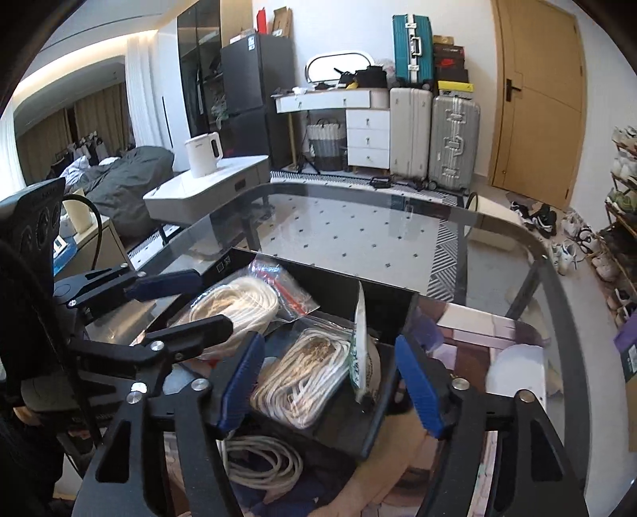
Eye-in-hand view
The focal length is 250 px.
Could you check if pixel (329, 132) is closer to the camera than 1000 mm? Nope.
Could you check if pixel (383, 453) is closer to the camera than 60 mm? Nope.
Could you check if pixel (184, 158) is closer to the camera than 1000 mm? Nope.
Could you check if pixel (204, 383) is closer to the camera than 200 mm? Yep.
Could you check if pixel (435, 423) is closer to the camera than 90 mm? Yep.
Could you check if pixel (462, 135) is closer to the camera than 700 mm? Nope.
